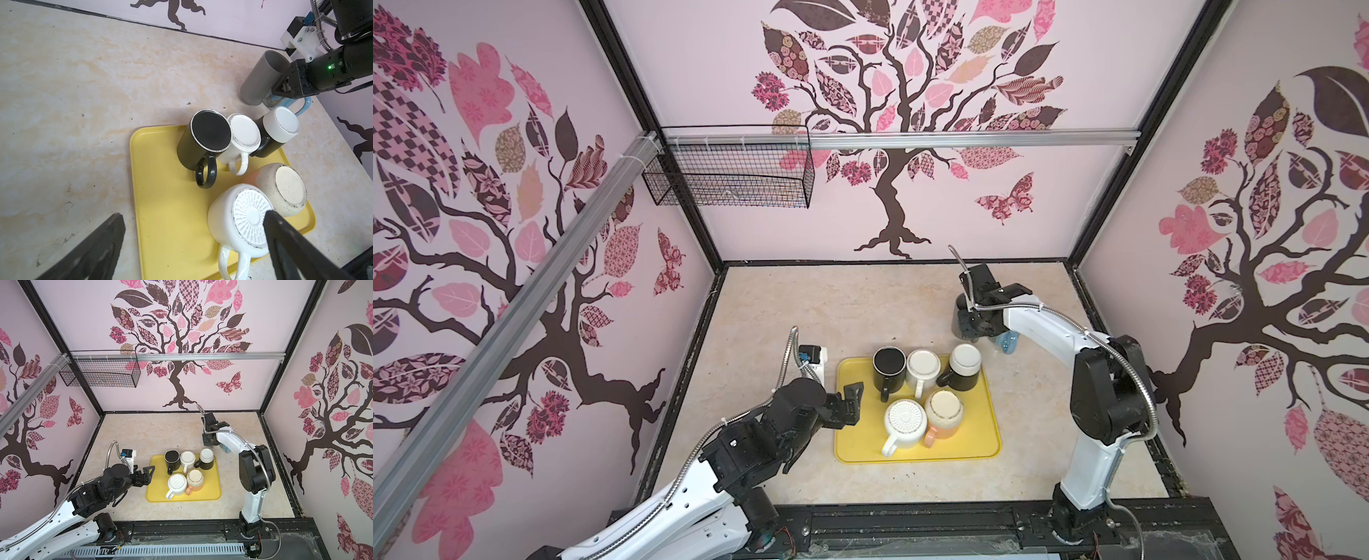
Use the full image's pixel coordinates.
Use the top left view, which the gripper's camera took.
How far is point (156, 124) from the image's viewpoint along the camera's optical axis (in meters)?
0.35

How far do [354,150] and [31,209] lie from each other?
928mm

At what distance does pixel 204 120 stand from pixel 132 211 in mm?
188

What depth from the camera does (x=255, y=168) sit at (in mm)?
379

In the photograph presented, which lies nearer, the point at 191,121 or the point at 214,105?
the point at 191,121

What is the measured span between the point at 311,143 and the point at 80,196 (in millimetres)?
612

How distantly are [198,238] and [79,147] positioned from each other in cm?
26.1

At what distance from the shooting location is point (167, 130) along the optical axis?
1.148 feet

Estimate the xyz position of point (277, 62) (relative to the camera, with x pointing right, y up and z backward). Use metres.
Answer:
(0.239, 0.191, -0.394)

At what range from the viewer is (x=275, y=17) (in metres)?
0.62

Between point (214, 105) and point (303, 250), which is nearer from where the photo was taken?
point (303, 250)

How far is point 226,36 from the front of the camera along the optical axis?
0.63 m

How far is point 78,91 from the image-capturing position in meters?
0.34

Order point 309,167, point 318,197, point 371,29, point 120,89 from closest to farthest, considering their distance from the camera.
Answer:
point 371,29 → point 120,89 → point 318,197 → point 309,167

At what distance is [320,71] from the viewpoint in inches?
10.28

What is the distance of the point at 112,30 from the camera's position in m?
0.44

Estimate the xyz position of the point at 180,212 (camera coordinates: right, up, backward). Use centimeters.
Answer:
(-1.0, -12.3, -29.0)

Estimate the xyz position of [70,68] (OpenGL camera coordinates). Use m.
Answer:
(-0.257, 0.150, -0.355)

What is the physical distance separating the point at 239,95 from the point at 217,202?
0.33m

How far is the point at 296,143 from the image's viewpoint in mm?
458

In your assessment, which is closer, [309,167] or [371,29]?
[371,29]

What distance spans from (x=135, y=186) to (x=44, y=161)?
151 mm

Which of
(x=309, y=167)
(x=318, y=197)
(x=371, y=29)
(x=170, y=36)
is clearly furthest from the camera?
(x=170, y=36)
